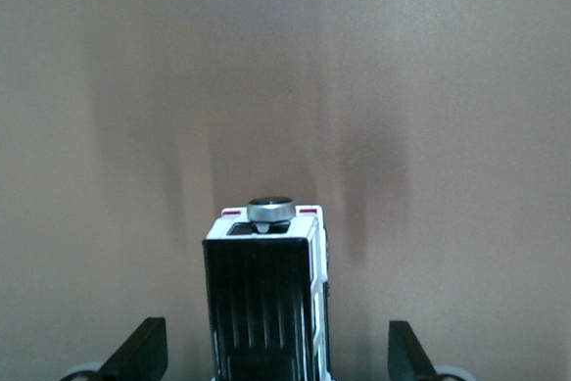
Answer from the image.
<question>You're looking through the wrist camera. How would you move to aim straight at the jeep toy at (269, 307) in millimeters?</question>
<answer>2 millimeters to the left, then 21 millimeters up</answer>
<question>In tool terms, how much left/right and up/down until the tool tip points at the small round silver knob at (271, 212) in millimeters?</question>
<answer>2 millimeters to the left, then 54 millimeters up</answer>
